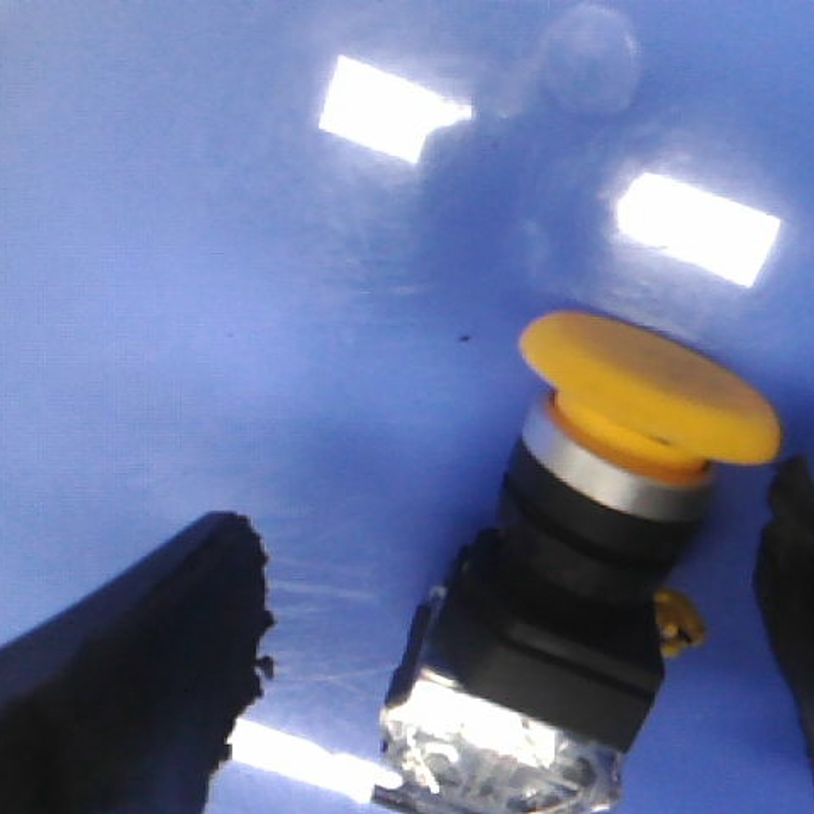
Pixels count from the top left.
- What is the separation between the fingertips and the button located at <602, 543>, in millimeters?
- 16 millimeters
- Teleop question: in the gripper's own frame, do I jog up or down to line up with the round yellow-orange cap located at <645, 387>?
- Up
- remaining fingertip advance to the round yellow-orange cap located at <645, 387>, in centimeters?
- 0.8 centimeters
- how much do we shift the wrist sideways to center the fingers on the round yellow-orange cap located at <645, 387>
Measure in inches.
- Right 0.7 inches
